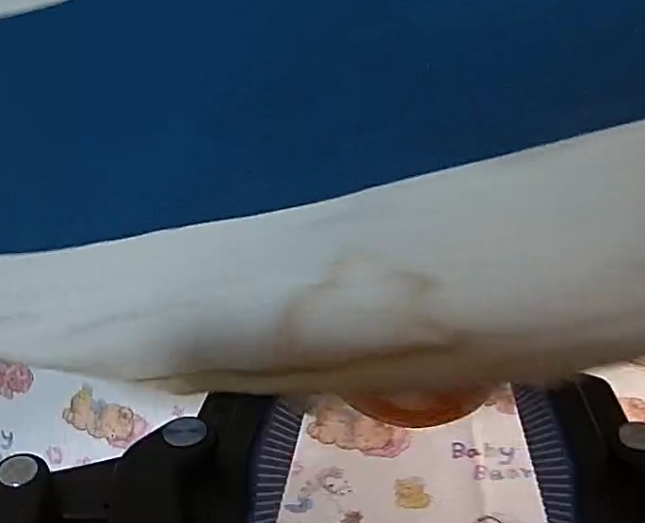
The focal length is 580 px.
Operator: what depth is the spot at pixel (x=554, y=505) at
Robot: Around 0.081 m.
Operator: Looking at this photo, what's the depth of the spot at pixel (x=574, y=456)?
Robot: Estimated at 0.077 m.
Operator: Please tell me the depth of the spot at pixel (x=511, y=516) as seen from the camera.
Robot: Close to 0.226 m.
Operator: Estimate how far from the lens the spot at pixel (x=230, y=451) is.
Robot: Somewhere near 0.083 m.
